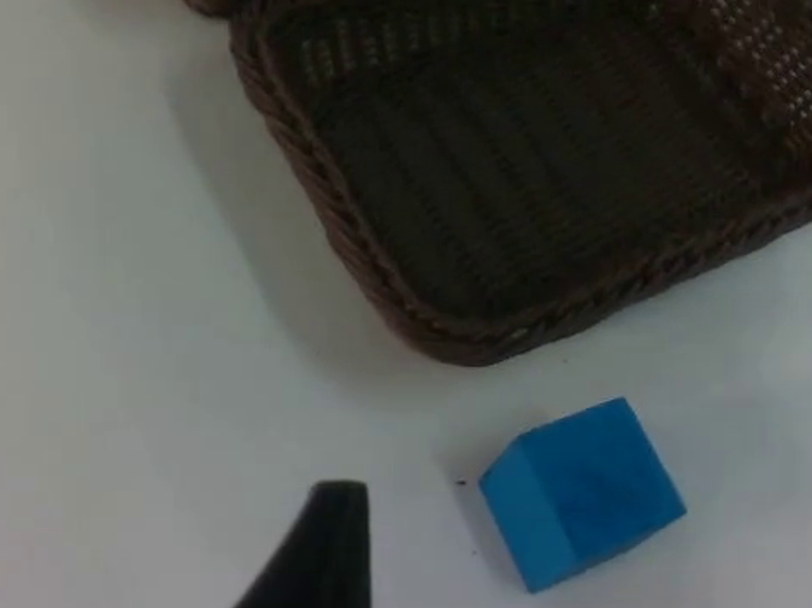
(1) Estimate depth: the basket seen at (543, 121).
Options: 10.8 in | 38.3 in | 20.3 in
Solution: 20.3 in
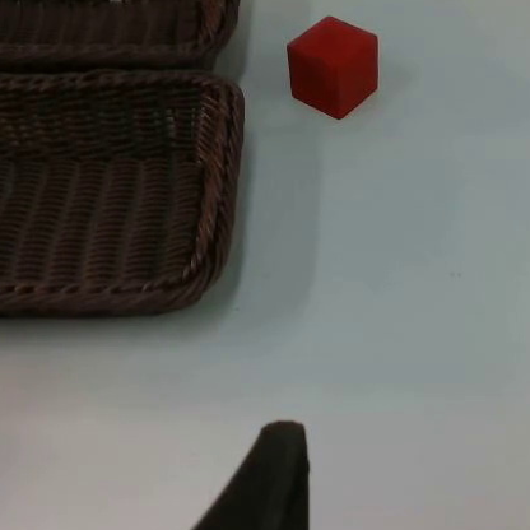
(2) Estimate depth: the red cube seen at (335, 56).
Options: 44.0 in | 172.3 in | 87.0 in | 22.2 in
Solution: 22.2 in
